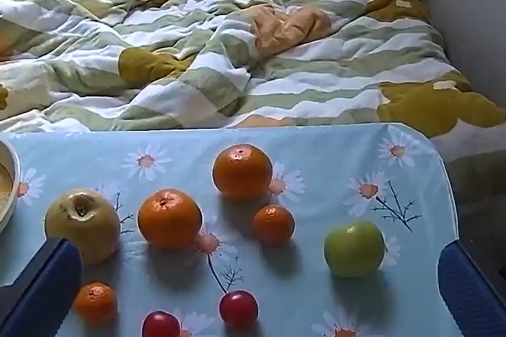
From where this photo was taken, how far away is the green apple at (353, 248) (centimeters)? It's roughly 33.3 centimeters from the lens.
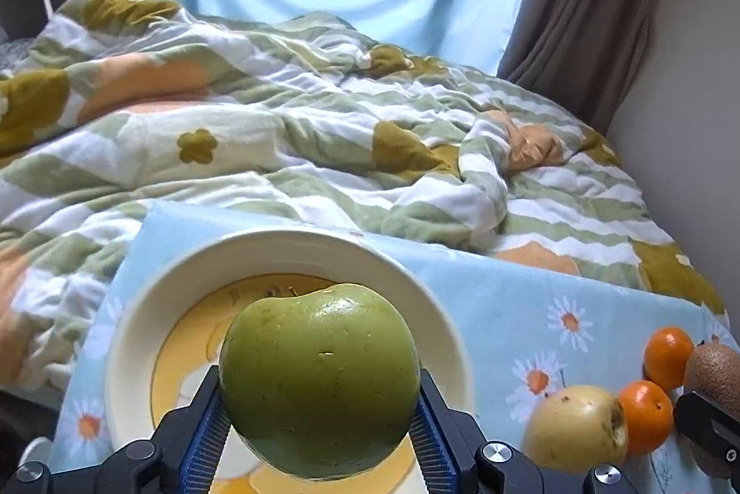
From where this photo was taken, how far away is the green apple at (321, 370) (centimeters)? It's roughly 8.4 centimeters from the lens.
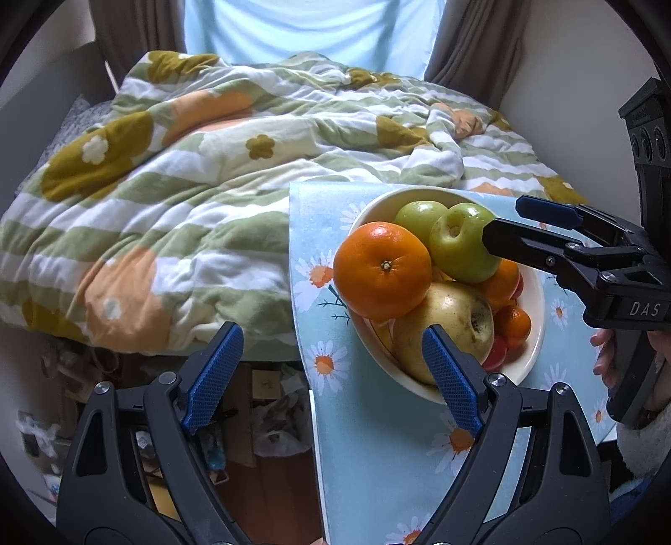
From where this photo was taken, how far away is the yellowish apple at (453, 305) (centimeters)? It's roughly 13.8 centimeters from the lens.
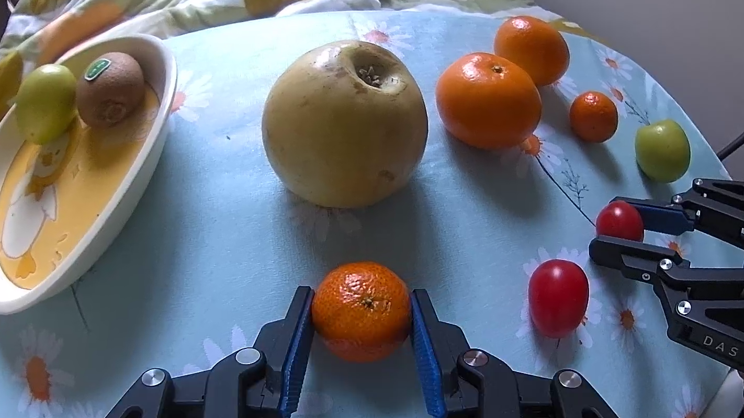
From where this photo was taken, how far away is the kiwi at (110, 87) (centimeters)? It's roughly 13.1 centimeters from the lens.
